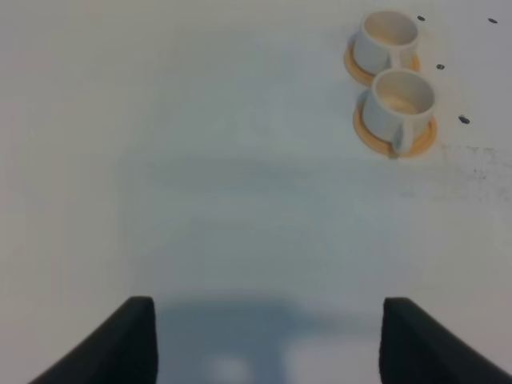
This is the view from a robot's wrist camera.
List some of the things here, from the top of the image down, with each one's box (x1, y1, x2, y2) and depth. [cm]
1. white cup: [354, 10, 419, 74]; 47.4 cm
2. round wooden coaster: [344, 42, 421, 86]; 45.9 cm
3. white cup: [362, 69, 436, 154]; 42.9 cm
4. round wooden coaster: [353, 102, 438, 158]; 41.8 cm

